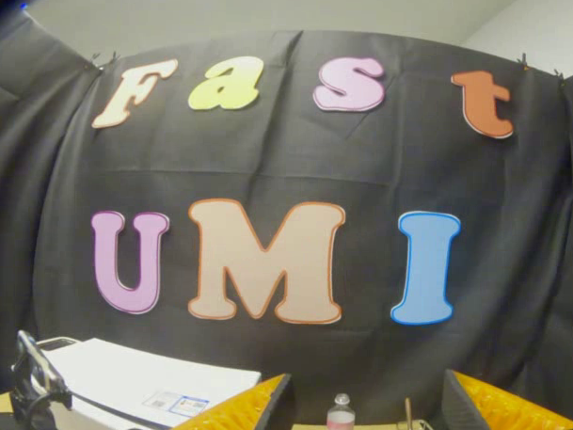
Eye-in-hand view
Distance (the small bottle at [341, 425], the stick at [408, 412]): 16.6 cm
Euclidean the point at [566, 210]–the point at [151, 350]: 123.7 cm
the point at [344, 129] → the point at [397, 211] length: 27.2 cm
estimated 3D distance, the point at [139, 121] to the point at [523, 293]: 122.6 cm
